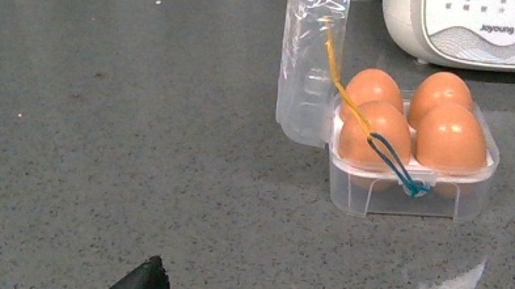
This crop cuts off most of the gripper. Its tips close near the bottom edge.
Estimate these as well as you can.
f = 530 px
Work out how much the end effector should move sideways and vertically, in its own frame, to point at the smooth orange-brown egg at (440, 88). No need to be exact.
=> 6 cm right, 5 cm down
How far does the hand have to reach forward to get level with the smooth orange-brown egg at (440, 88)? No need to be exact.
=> 24 cm
